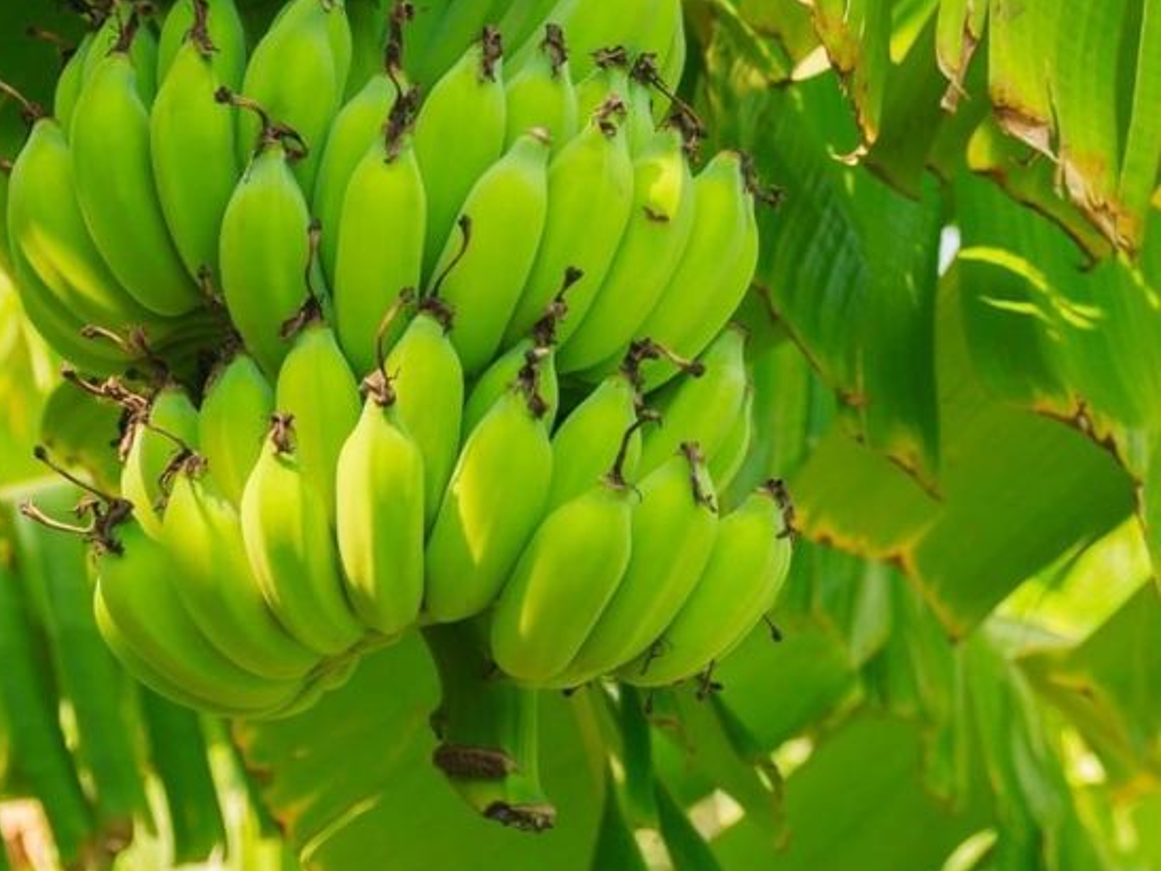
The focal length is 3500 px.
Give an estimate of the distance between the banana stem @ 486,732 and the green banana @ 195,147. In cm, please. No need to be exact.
27 cm
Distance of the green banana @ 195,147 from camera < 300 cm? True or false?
true
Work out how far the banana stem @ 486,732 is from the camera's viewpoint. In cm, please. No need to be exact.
146 cm
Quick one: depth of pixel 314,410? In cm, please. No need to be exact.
139 cm
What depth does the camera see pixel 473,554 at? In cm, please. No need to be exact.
138 cm
